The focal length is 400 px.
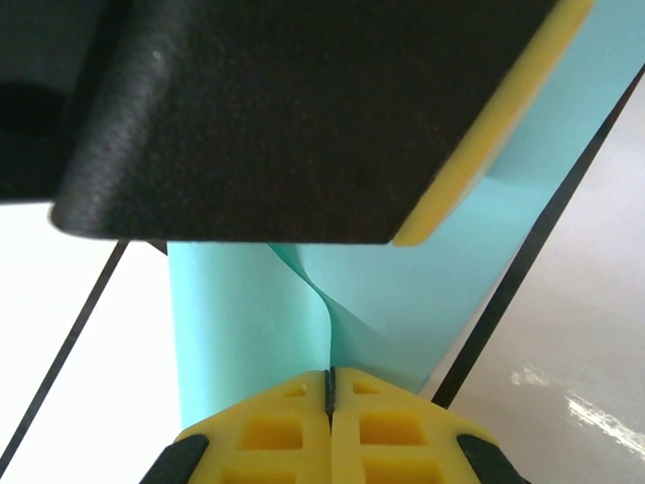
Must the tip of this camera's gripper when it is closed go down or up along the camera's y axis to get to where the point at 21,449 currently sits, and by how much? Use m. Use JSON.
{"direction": "down", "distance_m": 0.029}

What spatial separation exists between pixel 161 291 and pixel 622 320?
0.374 feet

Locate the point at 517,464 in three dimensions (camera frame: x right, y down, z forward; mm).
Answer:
(42, 47, 85)

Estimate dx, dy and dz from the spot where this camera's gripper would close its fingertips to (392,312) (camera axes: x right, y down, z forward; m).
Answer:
(0.015, -0.019, 0.003)

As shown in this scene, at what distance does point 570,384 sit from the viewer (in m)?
0.08

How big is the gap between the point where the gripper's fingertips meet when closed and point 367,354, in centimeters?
1.3

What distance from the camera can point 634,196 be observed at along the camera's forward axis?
0.08 metres

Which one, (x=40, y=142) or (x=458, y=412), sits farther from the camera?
(x=458, y=412)

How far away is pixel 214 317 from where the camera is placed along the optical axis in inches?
4.17

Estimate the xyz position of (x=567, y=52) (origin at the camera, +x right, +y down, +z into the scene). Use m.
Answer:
(0.057, -0.045, 0.091)

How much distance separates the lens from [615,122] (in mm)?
87

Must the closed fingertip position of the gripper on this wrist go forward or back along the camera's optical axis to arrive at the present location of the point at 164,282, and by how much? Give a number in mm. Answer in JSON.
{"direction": "forward", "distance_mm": 22}

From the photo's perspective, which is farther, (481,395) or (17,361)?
(17,361)

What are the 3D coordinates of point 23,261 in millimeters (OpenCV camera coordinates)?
(-100, 5, 131)

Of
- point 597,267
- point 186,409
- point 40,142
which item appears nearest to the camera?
point 40,142

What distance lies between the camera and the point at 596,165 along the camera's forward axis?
0.09m

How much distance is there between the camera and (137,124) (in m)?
0.03

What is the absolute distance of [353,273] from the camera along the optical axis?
0.10m

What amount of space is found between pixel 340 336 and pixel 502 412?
40mm

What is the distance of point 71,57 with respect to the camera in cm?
3.1

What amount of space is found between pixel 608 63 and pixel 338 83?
0.09 m

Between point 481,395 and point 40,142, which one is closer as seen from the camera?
point 40,142

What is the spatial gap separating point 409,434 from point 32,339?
0.401 ft

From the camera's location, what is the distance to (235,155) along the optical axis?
0.04 m

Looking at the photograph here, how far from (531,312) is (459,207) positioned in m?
0.03

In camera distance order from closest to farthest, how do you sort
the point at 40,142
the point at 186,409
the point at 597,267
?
1. the point at 40,142
2. the point at 597,267
3. the point at 186,409

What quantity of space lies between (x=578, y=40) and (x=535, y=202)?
3.9 cm
